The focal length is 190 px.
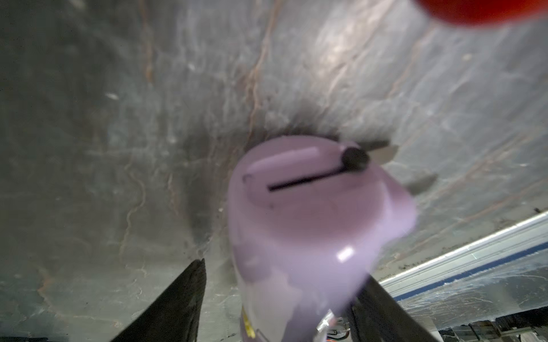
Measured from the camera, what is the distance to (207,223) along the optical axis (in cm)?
7.3

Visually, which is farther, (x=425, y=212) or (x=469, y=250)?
(x=469, y=250)

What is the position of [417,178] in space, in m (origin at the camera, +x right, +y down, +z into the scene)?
(0.054, 0.005, 0.072)

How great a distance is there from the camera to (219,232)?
7.8 centimetres

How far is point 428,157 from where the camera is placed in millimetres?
65

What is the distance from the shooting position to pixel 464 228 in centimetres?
10.8

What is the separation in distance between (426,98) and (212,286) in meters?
0.132

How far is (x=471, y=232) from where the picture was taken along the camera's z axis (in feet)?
0.370

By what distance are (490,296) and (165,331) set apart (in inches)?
14.68

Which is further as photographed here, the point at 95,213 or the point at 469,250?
the point at 469,250

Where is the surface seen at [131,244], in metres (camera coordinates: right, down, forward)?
(-0.058, 0.031, 0.078)

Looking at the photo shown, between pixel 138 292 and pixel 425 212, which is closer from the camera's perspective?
pixel 425 212

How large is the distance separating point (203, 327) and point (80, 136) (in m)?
0.213

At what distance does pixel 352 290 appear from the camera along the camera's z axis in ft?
0.193

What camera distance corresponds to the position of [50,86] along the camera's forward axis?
39 millimetres

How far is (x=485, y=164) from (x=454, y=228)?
0.053m

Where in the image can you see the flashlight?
(311, 225)

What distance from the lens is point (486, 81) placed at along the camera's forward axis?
0.160 ft
